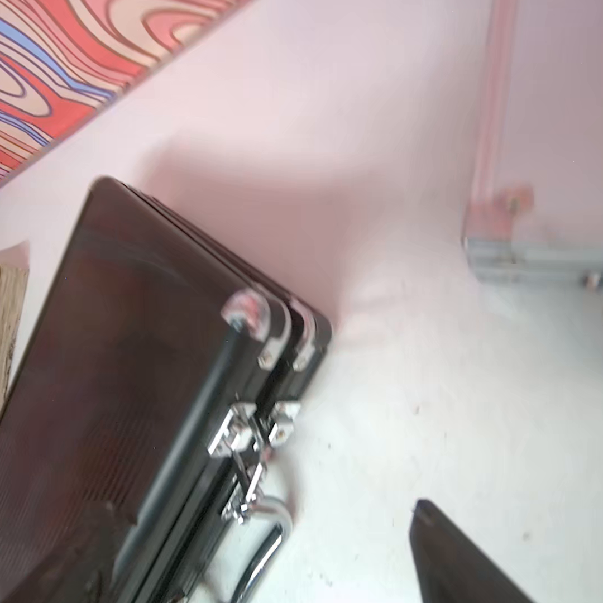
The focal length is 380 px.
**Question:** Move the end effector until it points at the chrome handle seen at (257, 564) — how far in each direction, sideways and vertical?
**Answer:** 0.5 centimetres left, then 15.4 centimetres down

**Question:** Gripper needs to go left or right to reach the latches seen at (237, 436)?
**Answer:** Left

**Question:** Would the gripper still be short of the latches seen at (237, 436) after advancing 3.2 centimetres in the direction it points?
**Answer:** Yes

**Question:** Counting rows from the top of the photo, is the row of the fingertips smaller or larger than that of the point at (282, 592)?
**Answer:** Smaller

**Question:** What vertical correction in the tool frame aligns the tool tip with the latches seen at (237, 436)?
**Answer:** 4.7 centimetres down

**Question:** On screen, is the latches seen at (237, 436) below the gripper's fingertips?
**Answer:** No

